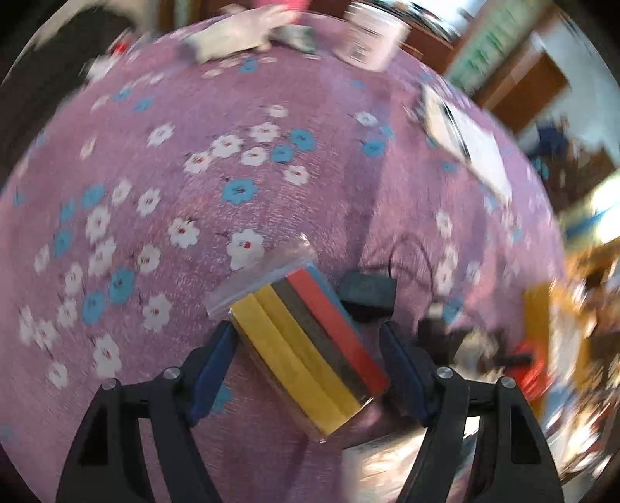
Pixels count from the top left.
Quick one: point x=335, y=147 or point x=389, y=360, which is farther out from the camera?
point x=335, y=147

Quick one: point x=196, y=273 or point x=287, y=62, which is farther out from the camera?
point x=287, y=62

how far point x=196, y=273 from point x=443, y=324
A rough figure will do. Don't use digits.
fifteen centimetres

